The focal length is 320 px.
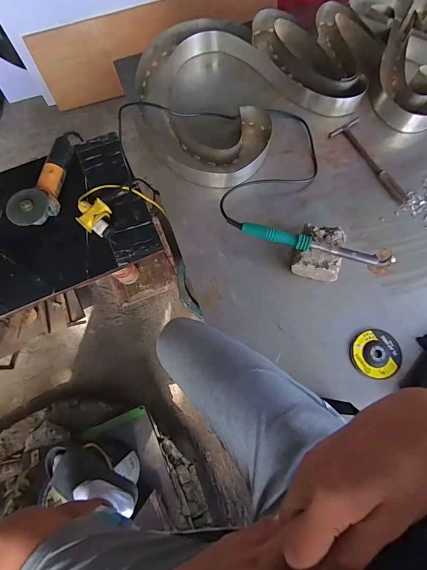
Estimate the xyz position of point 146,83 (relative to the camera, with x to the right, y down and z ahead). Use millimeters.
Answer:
(-165, -495, 791)

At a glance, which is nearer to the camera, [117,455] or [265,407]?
[265,407]

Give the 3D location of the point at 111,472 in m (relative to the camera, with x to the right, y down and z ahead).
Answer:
(-0.289, 0.530, 0.926)

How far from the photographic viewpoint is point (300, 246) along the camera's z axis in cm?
58.1

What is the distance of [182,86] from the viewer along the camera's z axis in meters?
0.79

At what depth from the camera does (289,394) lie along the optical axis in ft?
1.66

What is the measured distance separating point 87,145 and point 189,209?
0.47 meters

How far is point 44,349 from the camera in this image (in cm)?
140.1

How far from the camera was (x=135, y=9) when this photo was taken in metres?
1.52

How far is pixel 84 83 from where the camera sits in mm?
1661

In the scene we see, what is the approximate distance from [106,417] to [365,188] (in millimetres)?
1212

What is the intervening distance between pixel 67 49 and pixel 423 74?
5.144 feet

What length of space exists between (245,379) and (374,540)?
1.068 feet

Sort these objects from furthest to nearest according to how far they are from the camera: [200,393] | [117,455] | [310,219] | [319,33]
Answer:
[117,455] > [319,33] > [310,219] > [200,393]

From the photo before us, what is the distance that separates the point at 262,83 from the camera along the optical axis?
0.77 meters

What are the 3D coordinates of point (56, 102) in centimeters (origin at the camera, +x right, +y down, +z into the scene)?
(-80.0, -93.0, 164.6)

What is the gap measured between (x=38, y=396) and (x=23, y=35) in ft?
5.20

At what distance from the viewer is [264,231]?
1.933 feet

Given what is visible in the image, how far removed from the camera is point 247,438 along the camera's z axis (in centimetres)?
48.3

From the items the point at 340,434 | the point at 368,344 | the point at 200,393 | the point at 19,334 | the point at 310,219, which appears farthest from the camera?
the point at 19,334

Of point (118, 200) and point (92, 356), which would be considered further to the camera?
point (92, 356)

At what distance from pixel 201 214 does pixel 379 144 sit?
0.44 meters
